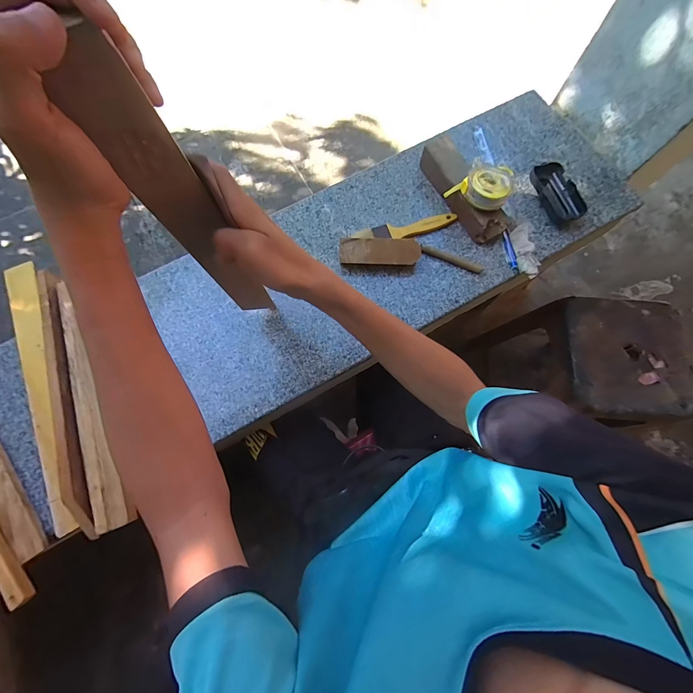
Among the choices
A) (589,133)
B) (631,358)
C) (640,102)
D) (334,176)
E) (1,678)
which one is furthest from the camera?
(334,176)

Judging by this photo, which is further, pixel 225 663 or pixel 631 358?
pixel 631 358

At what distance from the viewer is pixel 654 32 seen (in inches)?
17.47

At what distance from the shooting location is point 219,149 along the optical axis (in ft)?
5.396

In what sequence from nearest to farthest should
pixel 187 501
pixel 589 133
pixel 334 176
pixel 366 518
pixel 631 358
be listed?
pixel 187 501 < pixel 366 518 < pixel 589 133 < pixel 631 358 < pixel 334 176

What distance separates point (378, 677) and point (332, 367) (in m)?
0.331

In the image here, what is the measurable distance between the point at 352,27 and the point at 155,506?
8.561ft

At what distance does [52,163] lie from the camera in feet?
0.504

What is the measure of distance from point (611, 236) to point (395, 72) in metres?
1.384

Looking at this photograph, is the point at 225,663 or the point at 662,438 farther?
the point at 662,438

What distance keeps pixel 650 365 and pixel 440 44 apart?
2.010 m

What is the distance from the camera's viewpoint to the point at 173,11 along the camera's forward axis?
6.012ft

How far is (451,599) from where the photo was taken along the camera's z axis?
0.200m

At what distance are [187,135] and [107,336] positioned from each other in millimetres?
1893

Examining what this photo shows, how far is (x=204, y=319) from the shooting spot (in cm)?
49.4

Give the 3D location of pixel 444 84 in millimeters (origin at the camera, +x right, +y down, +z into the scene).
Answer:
(494, -1314, 1581)

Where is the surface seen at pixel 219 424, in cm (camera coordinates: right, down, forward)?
(-18.1, 11.1, 44.8)

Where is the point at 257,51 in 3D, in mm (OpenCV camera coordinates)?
(-513, -1698, 1810)

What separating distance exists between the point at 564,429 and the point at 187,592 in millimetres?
281

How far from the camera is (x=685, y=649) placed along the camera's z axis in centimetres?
13.3

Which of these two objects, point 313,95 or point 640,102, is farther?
point 313,95

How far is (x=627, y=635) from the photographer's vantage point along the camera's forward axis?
142 mm

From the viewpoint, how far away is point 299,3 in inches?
75.40
